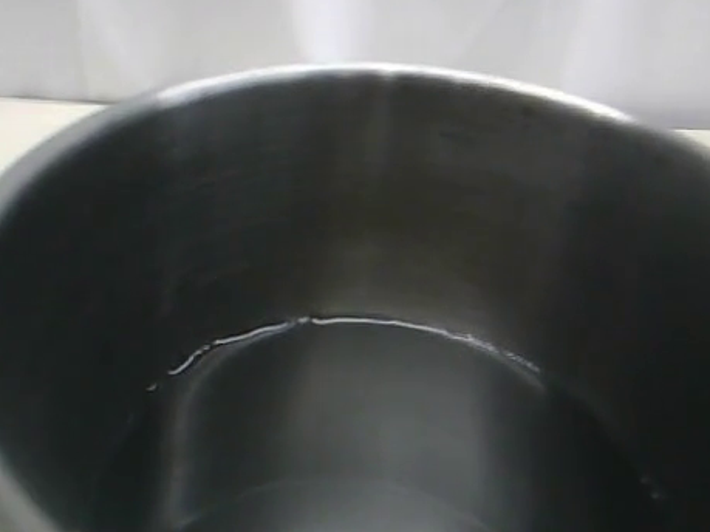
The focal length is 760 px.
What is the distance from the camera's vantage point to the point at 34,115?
1.283 feet

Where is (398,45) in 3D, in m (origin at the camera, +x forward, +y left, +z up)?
(0.408, -0.023, 0.119)

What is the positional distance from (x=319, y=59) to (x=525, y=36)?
0.111 m

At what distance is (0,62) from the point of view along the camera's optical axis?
39.4 cm

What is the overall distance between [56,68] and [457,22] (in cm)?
21.6

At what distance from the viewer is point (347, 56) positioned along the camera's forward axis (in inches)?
16.07

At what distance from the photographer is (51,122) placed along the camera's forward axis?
0.386m

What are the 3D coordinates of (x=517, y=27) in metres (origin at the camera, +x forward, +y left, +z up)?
(0.406, -0.086, 0.127)

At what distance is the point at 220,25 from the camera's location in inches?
15.33

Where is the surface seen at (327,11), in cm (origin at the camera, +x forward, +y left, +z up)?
(39.1, 1.4, 13.3)

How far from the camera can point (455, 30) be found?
1.327ft

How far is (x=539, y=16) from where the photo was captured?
403mm

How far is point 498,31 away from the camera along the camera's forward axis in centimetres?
40.7

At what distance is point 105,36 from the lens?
0.389 m
